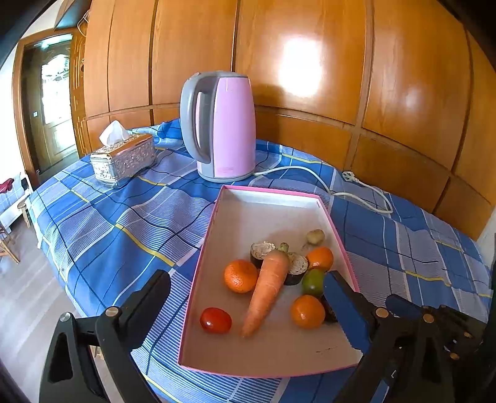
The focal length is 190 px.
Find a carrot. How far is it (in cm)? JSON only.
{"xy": [276, 263], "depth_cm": 19.3}
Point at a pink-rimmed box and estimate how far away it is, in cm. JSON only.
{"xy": [247, 216], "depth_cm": 32.4}
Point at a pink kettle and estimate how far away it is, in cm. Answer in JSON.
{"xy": [216, 109], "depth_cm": 32.4}
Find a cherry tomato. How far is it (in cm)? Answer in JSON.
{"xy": [214, 319], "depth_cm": 15.9}
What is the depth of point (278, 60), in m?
0.401
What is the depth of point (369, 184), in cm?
49.7
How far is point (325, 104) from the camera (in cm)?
43.1
